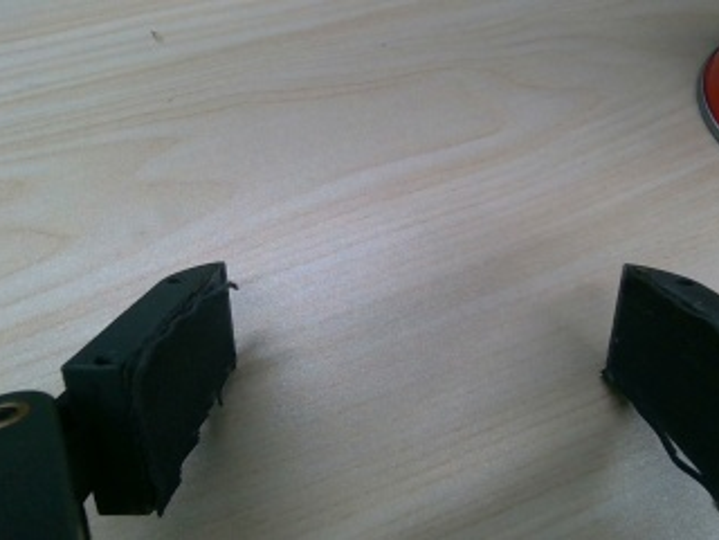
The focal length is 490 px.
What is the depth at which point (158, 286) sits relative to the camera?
0.081m

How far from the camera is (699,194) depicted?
120 millimetres

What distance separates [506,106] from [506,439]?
0.299 feet

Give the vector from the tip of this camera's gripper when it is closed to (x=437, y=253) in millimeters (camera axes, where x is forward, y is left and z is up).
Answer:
(2, -3, 12)

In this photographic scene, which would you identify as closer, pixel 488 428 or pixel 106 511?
pixel 106 511

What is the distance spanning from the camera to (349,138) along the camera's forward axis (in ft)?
0.436

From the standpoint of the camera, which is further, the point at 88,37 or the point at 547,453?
the point at 88,37

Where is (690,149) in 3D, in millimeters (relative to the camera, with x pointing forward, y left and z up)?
(128, -90, 33)

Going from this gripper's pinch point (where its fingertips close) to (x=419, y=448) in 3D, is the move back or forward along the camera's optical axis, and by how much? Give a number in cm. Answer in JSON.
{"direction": "back", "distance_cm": 1.9}

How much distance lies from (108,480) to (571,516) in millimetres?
77

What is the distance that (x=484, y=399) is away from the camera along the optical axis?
0.098 metres

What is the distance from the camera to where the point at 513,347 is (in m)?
0.103

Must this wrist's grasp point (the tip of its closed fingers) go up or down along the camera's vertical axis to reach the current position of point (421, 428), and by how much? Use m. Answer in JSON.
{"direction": "down", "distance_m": 0.024}

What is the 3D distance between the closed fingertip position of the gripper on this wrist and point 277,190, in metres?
0.047

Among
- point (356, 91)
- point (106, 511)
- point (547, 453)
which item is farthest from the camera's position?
point (356, 91)

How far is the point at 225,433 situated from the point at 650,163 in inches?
4.86

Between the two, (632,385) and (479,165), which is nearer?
(632,385)

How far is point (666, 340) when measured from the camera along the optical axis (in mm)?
72

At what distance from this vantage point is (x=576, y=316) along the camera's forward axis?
106 millimetres

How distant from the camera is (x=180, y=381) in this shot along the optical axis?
72mm

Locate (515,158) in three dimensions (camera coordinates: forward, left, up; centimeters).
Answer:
(12.8, -4.2, 3.0)

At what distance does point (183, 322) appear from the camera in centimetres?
7.3

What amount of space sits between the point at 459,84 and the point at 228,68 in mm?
69

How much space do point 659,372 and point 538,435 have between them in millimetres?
29

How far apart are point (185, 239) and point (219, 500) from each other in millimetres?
59

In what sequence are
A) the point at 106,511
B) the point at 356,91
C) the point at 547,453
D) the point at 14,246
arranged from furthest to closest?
the point at 356,91 > the point at 14,246 > the point at 547,453 > the point at 106,511

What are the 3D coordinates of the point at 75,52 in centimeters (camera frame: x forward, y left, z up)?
(15.3, 8.7, 6.7)
